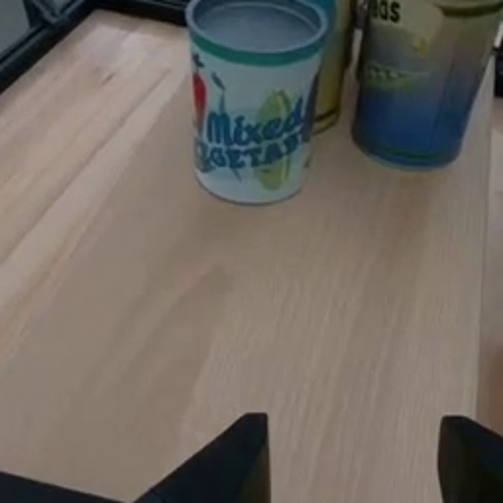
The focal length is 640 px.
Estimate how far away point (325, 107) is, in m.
0.36
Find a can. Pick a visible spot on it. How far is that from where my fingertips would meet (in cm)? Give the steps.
Where the fingertips would meet: at (365, 451), depth ≈ 11.0 cm
Can: at (435, 18), depth ≈ 29.7 cm
Ahead = object depth - fingertip depth = 29.7 - 11.0 = 18.7 cm
Right of the fingertips ≈ 5.0 cm
Down from the fingertips ≈ -17.0 cm
Distance = √(ahead² + right² + down²) = √(18.7² + 5.0² + (-17.0)²) = 25.8 cm
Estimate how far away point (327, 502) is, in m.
0.24
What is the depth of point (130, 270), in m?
0.30
